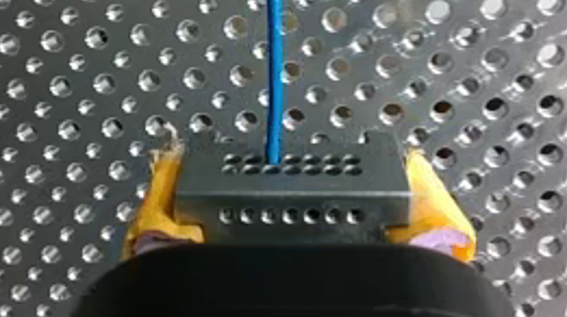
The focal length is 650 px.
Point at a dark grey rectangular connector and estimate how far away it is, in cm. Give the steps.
Position in the image: (324, 198)
Edge pixels: (177, 187), (407, 187)
Size in pixels = 407 - 177 = 230 px
Physical size ~ 4.0 cm
Depth = focal length * physical size / size in pixels = 650 * 4.0 / 230 = 11.3 cm
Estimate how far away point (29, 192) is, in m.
0.30
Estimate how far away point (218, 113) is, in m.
0.28
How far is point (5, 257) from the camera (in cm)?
31.2
